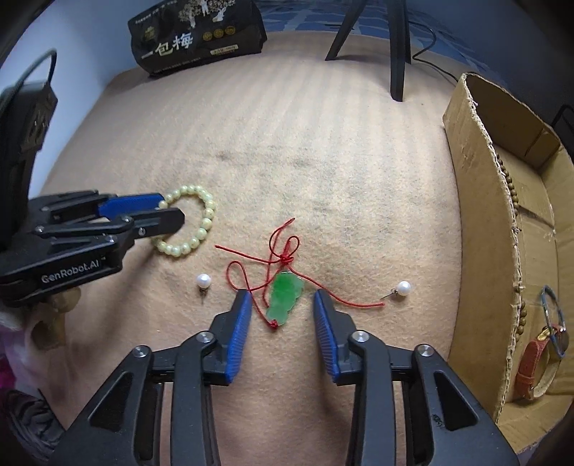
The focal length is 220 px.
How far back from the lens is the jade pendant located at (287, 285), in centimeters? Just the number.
12.1
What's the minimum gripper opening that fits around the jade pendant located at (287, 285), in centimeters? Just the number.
1.4
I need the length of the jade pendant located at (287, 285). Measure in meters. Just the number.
0.029
